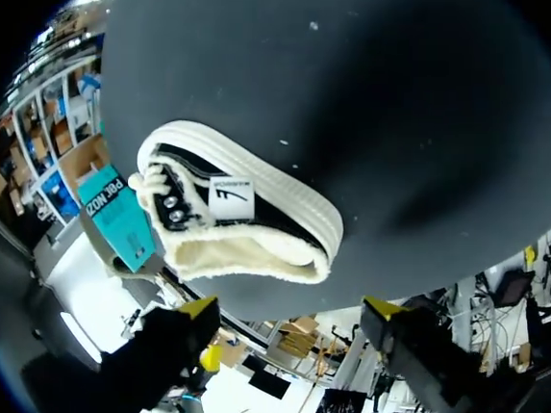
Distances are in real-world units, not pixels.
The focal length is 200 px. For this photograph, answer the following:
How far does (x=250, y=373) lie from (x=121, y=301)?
237.9cm

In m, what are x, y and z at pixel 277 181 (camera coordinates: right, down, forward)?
(0.002, -0.021, 0.172)

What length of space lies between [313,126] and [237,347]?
1.929 m

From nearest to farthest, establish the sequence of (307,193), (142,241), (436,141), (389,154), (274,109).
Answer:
(436,141)
(389,154)
(274,109)
(307,193)
(142,241)

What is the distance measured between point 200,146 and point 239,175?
5.2 centimetres

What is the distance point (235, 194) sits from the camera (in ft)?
0.502

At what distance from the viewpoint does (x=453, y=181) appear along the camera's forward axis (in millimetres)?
99

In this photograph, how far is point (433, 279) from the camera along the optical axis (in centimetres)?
15.1

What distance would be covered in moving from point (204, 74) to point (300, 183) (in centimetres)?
14.1

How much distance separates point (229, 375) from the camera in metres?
2.251

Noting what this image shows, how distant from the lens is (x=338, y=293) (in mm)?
247

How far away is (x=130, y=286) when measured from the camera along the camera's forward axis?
7.644ft

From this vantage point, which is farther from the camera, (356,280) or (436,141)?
(356,280)

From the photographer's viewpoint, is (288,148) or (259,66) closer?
(259,66)

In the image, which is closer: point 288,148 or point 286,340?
point 288,148

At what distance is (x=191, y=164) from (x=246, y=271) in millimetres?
117

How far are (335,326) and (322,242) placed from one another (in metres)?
2.452

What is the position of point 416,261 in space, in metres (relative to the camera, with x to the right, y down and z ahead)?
(0.134, 0.050, 0.153)

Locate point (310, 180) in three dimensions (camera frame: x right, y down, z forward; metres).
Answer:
(0.029, -0.022, 0.169)

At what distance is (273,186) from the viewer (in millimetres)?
166

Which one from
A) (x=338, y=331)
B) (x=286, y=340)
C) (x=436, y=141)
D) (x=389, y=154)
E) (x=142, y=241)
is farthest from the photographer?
(x=286, y=340)

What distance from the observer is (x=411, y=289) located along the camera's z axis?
175mm

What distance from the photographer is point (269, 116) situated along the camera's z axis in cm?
15.2
